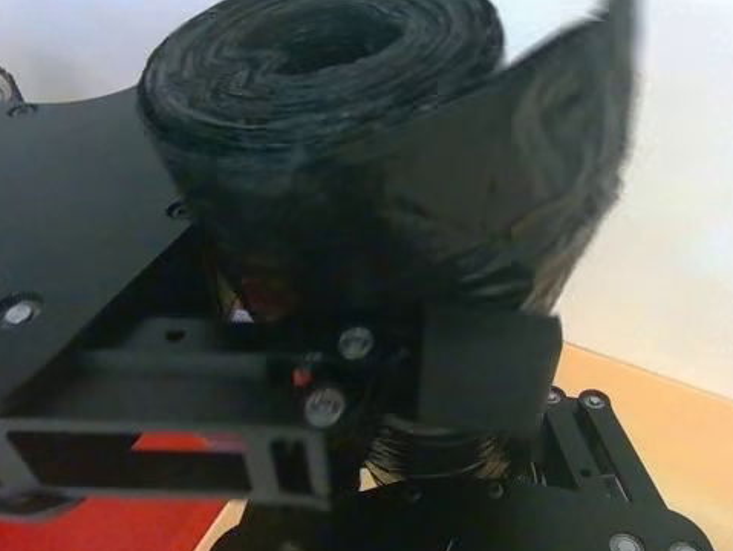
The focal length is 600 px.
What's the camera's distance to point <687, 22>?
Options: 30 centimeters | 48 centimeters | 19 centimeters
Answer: 19 centimeters
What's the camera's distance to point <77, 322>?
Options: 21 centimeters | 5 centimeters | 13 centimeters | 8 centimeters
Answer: 8 centimeters
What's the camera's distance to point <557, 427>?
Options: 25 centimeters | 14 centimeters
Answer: 14 centimeters
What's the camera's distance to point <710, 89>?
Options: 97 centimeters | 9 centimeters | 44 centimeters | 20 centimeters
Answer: 20 centimeters
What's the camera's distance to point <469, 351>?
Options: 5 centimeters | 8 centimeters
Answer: 8 centimeters
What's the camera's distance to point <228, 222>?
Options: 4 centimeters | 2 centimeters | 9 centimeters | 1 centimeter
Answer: 9 centimeters
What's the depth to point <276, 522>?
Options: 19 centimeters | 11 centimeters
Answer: 11 centimeters
